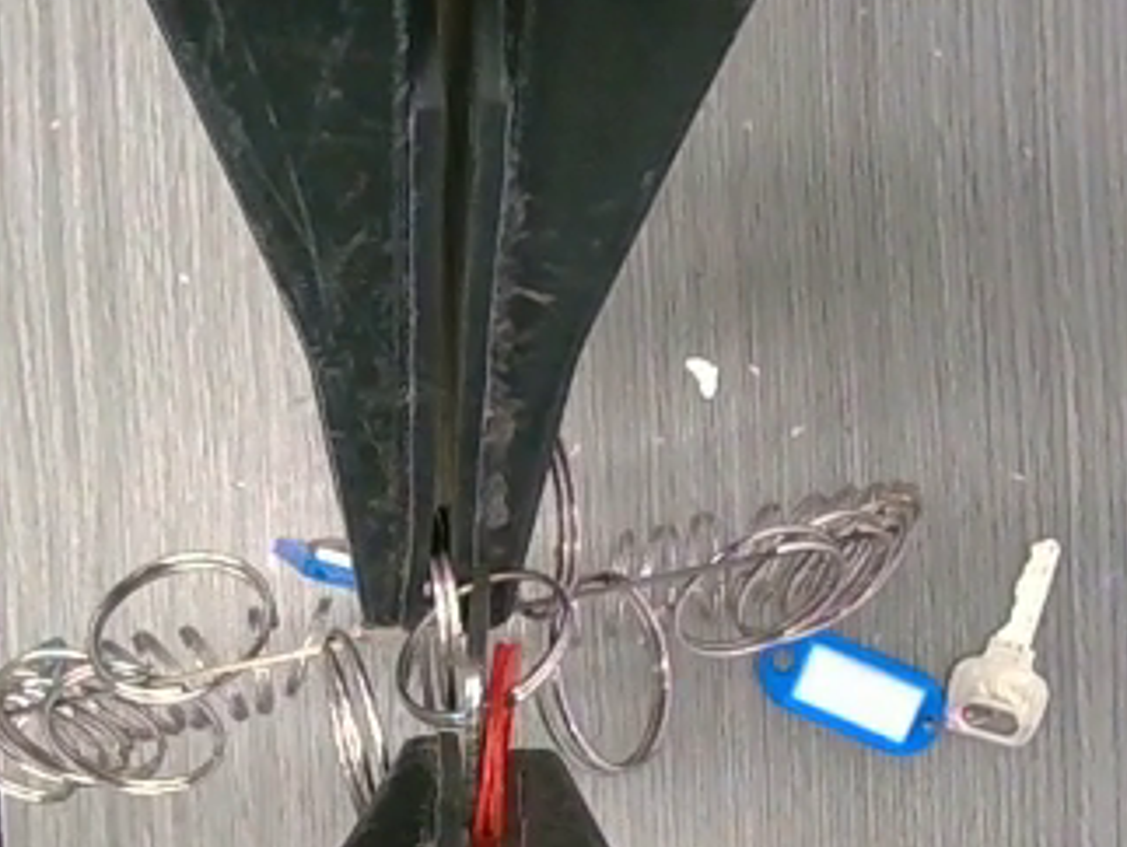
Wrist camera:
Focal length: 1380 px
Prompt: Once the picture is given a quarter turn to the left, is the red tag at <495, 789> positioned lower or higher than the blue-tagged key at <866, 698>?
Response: Lower.

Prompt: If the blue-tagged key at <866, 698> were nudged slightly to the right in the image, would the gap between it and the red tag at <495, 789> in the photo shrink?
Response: No.

